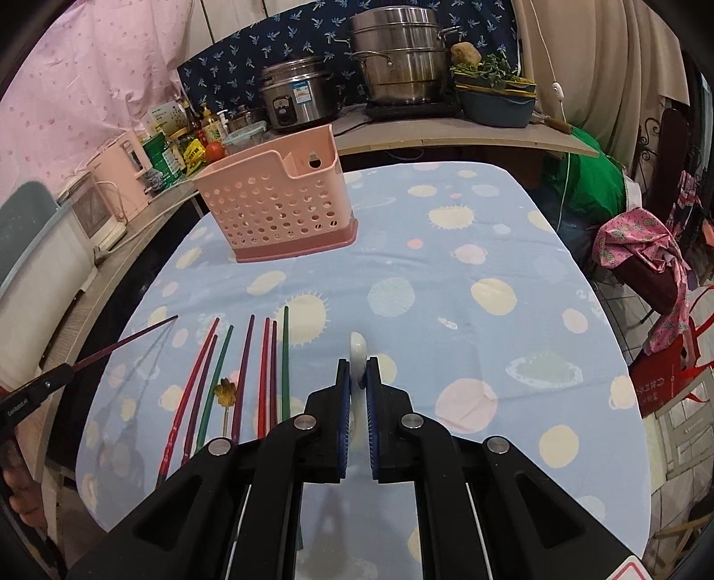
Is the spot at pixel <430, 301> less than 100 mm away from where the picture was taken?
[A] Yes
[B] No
B
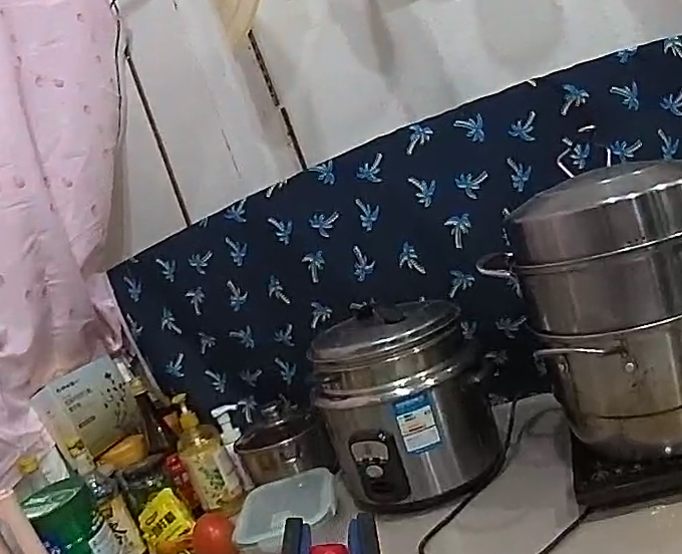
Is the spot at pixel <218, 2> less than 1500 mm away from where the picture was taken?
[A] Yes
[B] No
A
